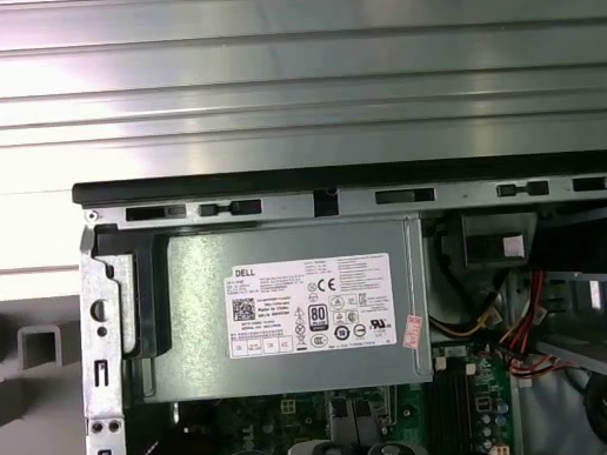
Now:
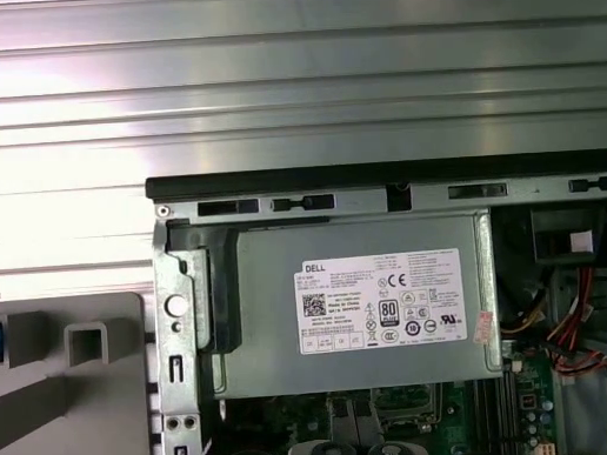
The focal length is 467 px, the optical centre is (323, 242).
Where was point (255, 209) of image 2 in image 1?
[183, 215]
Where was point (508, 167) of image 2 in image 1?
[437, 172]
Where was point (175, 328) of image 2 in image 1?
[101, 333]
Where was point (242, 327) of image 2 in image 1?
[172, 331]
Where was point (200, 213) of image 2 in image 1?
[128, 218]
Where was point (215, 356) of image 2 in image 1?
[145, 360]
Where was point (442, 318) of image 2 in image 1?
[372, 322]
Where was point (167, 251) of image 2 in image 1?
[94, 255]
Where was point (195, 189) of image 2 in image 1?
[124, 195]
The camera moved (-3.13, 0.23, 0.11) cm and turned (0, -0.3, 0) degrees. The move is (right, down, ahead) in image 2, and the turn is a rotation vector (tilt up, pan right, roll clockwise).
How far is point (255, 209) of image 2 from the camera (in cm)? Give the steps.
Match in image 1: (183, 215)
Lens distortion: small
With the camera's turn undone = (183, 215) rotated by (0, 0.3, 0) degrees = (186, 215)
Disparity in x = 186 - 255 = -69 px
Pixels from centre = 186 - 323 = -137 px
Depth = (focal length × move right - pixels from centre × move ahead) / disparity = (467 × (-3.13) - (-137) × 0.11) / (-69) = (-1461.71 - (-15.07)) / (-69) = -1446.64 / (-69) = 21.0 cm
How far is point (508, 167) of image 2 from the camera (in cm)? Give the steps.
Match in image 1: (437, 172)
Lens distortion: small
With the camera's turn undone = (437, 172) rotated by (0, 0.3, 0) degrees = (440, 172)
Disparity in x = 440 - 508 = -68 px
Pixels from centre = 440 - 323 = 117 px
Depth = (focal length × move right - pixels from centre × move ahead) / disparity = (467 × (-3.13) - 117 × 0.11) / (-68) = (-1461.71 - 12.87) / (-68) = -1474.58 / (-68) = 21.7 cm
